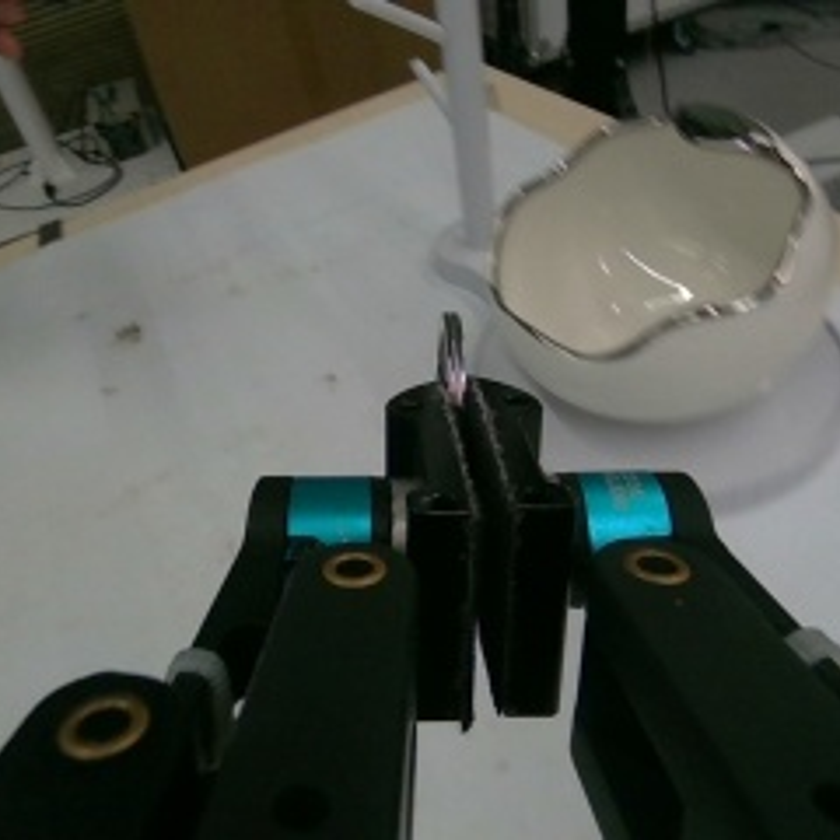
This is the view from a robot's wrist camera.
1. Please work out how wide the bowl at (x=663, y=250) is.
Roughly 5.0 inches
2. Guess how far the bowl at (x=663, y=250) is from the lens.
Roughly 13.9 inches
